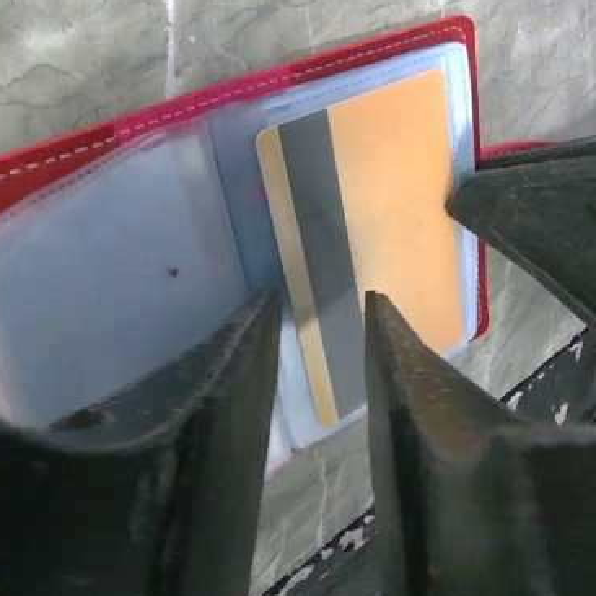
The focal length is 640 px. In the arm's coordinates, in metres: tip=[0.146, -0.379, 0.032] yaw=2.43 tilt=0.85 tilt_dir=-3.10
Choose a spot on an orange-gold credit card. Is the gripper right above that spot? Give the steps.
Orange-gold credit card: at (357, 173)
Spot straight below the gripper: (325, 296)
Error right in the picture: about 0.009 m
Error up in the picture: about 0.029 m
Picture right, in the arm's axes = (cos(yaw), sin(yaw)) = (cos(2.43), sin(2.43)) = (-0.757, 0.653)
Picture up, in the arm's axes = (-sin(yaw), cos(yaw)) = (-0.653, -0.757)
Move = error right * picture right + error up * picture up = 0.009 * (-0.757, 0.653) + 0.029 * (-0.653, -0.757) = (-0.026, -0.016) m
Goal = tip + move = (0.146, -0.379) + (-0.026, -0.016) = (0.120, -0.395) m
Length of the move = sqrt((-0.026)^2 + (-0.016)^2) = 0.031 m
Lined up (within 0.02 m)? 0.031 >= 0.02, so no
